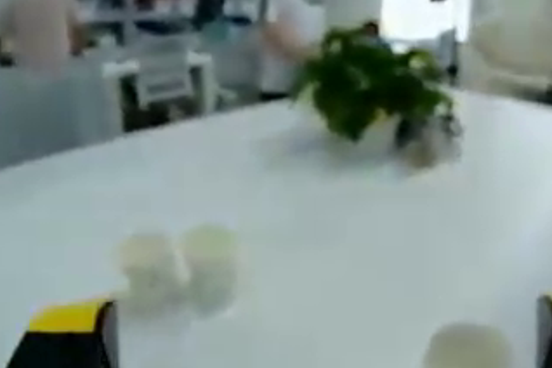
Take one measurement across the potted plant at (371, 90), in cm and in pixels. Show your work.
Actual size ≈ 40.1 cm
Edges: (302, 67), (455, 119)
Size in the image = √((455 − 302)² + (119 − 67)²) = 162 px
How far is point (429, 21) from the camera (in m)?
5.532
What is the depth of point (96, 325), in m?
0.083
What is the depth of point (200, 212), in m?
0.632
